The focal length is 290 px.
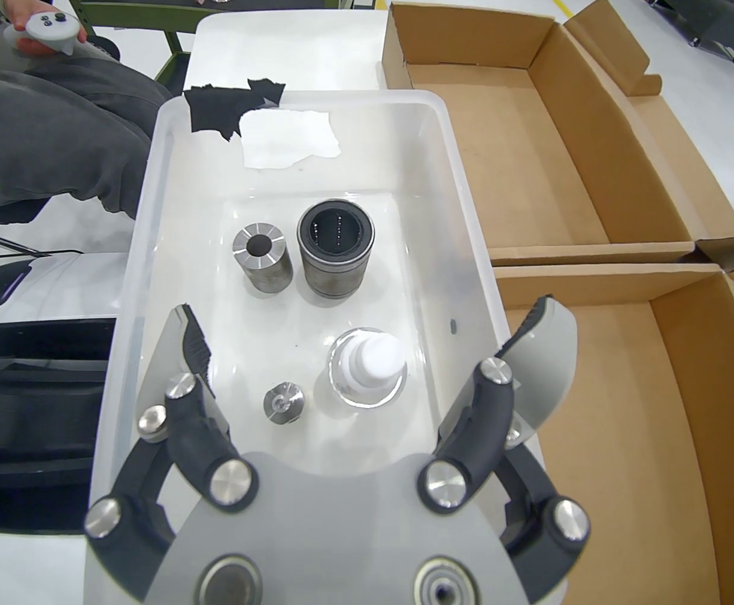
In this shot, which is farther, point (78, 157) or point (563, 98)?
point (78, 157)

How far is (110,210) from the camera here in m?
0.424

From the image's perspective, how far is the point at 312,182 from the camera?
0.857 ft

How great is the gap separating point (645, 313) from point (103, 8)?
3.878 feet

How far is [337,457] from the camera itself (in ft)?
0.697

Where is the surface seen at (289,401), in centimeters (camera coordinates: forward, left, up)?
(17.6, 4.8, -6.0)

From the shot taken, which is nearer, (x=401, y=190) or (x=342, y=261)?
(x=342, y=261)

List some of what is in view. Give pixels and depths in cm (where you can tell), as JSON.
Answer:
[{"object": "dark ringed bearing", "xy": [337, 246]}, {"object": "grey metal cylinder", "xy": [261, 257], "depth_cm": 19.7}]

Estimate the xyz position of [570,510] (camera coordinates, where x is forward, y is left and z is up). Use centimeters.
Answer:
(6.9, -4.9, -5.0)

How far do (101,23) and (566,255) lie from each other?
1105 mm

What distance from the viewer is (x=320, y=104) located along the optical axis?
0.191 metres

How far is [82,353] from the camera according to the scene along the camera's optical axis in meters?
0.509

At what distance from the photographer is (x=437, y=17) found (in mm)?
301

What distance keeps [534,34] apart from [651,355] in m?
0.396

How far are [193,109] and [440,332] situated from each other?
23.7 cm

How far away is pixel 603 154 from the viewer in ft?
0.945

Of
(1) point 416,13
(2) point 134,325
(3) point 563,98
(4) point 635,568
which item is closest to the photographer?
(2) point 134,325

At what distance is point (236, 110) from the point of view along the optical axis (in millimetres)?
186
